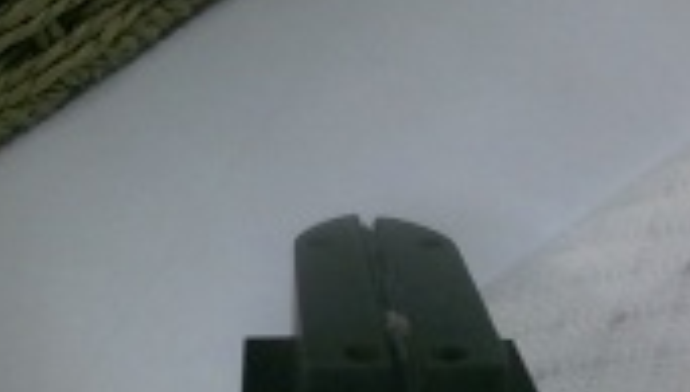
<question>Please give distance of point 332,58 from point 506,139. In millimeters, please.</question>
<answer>35 mm.</answer>
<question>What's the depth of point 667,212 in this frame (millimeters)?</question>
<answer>128 mm.</answer>
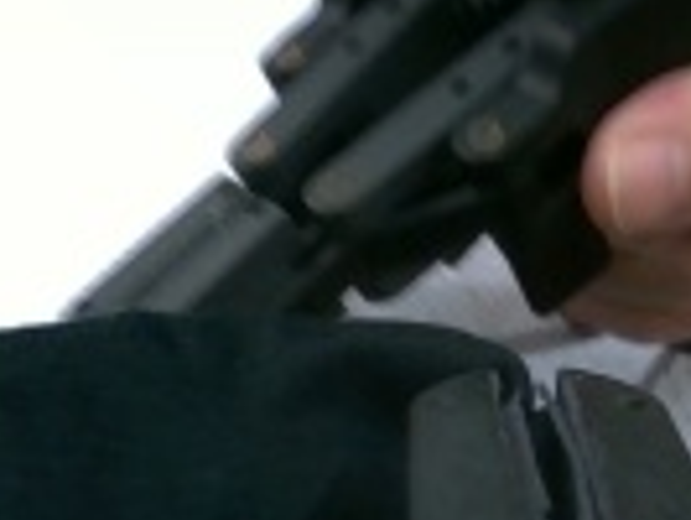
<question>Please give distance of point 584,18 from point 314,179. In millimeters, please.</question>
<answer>47 mm.</answer>
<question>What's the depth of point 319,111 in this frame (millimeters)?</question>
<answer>180 mm.</answer>
